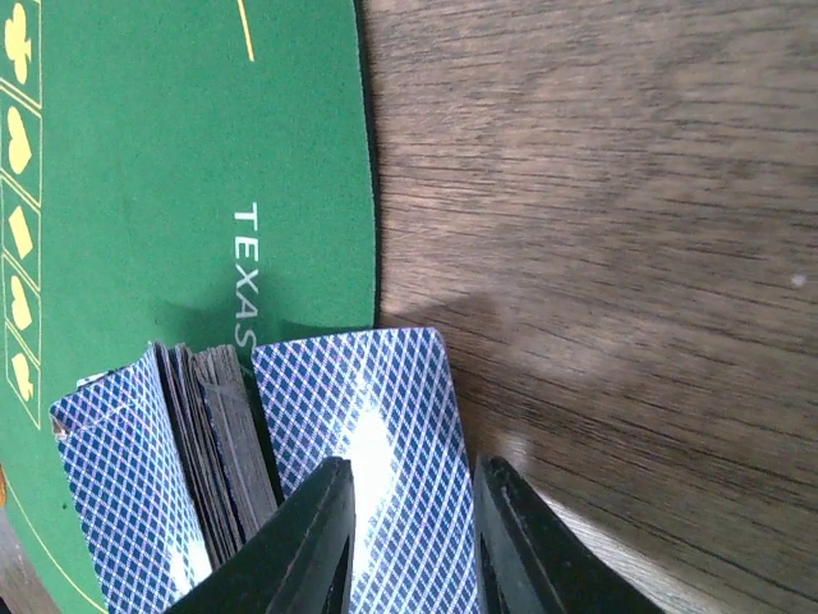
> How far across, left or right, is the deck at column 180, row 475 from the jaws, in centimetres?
left 5.7
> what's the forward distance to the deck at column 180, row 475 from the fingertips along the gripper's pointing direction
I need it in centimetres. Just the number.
1.9
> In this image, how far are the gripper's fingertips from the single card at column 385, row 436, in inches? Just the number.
0.7
